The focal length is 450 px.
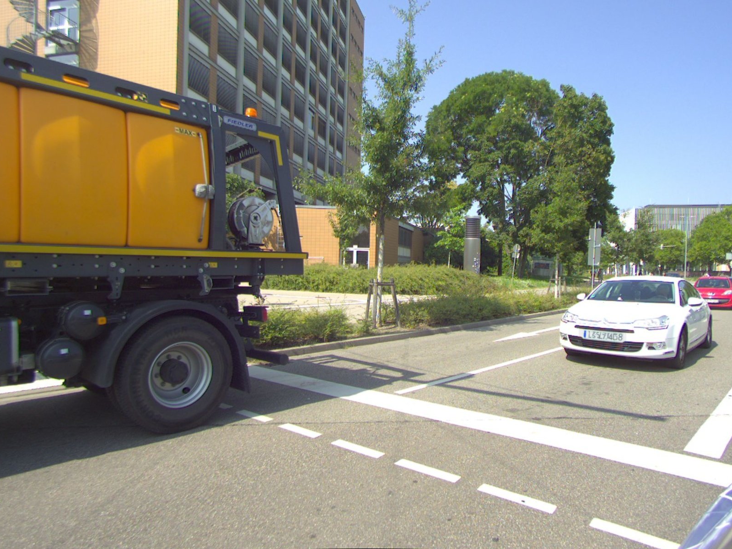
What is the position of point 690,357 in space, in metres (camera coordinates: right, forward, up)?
(5.65, 7.89, -1.39)

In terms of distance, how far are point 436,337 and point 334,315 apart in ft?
8.15

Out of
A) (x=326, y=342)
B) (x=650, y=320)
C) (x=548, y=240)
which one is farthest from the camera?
(x=548, y=240)

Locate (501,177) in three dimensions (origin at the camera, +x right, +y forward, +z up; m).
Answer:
(12.06, 40.14, 8.26)

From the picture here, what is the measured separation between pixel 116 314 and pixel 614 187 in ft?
136

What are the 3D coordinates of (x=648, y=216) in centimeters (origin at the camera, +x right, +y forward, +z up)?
(2331, 3721, 458)

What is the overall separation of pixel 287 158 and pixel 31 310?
9.15 feet

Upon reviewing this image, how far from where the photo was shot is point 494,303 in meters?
14.0

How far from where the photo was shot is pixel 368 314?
1173 cm

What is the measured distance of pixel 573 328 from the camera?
7.61 m

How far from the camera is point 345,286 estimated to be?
22.7 metres

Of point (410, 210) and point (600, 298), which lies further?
point (410, 210)

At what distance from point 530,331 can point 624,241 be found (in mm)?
20573

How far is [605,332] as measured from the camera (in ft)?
23.6

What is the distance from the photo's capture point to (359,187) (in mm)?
10599

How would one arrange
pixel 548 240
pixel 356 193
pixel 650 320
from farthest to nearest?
pixel 548 240, pixel 356 193, pixel 650 320

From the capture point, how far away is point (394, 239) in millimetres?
35128

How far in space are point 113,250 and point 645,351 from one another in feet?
23.6

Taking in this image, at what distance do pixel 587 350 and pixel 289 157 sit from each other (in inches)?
231

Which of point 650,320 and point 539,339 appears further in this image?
point 539,339

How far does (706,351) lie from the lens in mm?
8473

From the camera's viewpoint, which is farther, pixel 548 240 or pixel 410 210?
pixel 548 240

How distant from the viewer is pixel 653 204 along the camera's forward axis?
36903mm
